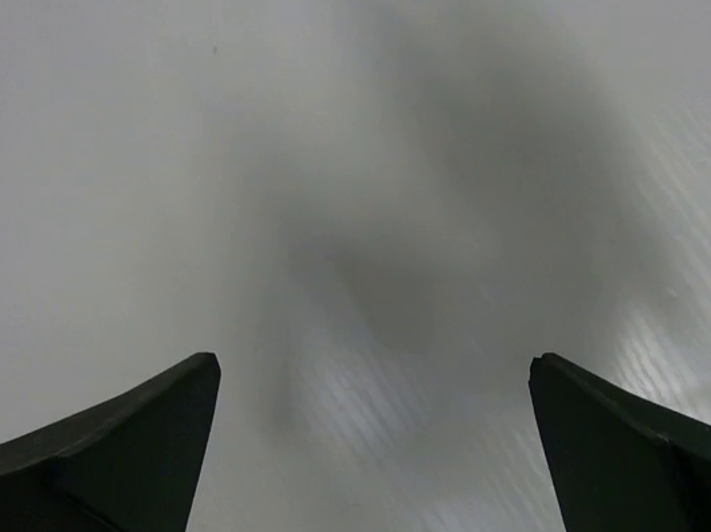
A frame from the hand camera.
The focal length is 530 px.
Seen from the camera, pixel (157, 4) lies at a depth of 214 millimetres.
Seen from the camera, pixel (635, 525) lies at a depth of 86 millimetres.
Seen from the camera, pixel (20, 134) lies at a depth of 242 millimetres.
